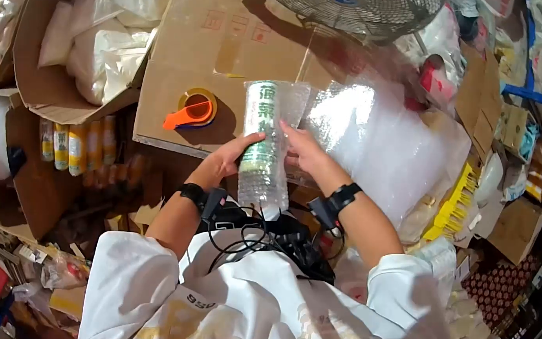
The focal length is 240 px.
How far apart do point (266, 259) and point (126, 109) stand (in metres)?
0.950

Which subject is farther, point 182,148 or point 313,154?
point 182,148

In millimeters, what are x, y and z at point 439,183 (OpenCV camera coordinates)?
(649, 35, 768)

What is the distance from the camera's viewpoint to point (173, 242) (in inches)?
15.08

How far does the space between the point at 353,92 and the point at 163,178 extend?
110.6 centimetres

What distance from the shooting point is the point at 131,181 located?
1358 mm

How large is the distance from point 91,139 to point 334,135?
37.70 inches

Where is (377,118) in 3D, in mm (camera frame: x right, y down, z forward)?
(321, -159, 674)

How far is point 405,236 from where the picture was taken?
0.912m

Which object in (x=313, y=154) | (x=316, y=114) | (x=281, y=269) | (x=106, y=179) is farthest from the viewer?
(x=106, y=179)

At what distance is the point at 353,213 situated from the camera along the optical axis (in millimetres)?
418

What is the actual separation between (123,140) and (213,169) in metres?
0.773

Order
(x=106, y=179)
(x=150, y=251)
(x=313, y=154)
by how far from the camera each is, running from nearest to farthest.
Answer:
(x=150, y=251) < (x=313, y=154) < (x=106, y=179)

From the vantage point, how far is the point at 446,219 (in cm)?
98.8

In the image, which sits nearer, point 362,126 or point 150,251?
point 150,251

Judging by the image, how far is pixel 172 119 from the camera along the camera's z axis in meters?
0.626

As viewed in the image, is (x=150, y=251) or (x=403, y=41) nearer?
(x=150, y=251)

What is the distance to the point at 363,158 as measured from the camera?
70.6 centimetres

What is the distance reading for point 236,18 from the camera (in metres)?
0.609

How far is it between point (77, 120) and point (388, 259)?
0.969 metres

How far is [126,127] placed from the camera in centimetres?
99.6

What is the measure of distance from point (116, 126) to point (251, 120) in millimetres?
744

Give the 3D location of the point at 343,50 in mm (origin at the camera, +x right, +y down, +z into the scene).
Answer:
(236, -390, 697)
